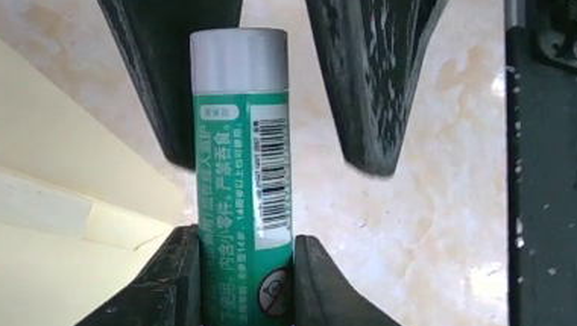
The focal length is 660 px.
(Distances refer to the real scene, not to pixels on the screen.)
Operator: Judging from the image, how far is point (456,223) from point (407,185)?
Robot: 4 centimeters.
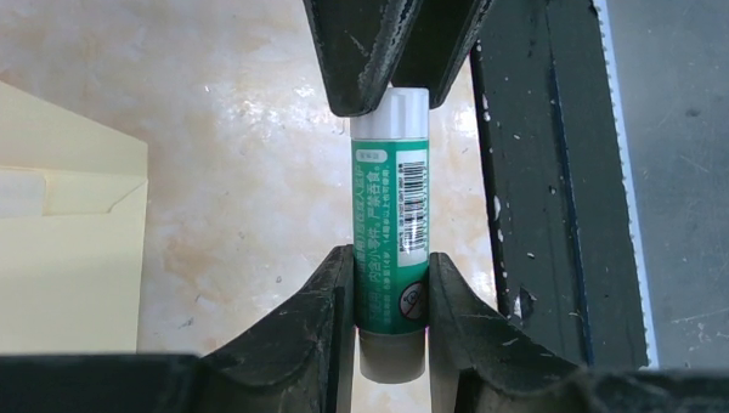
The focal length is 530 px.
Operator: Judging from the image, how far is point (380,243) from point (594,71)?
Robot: 32 centimeters.
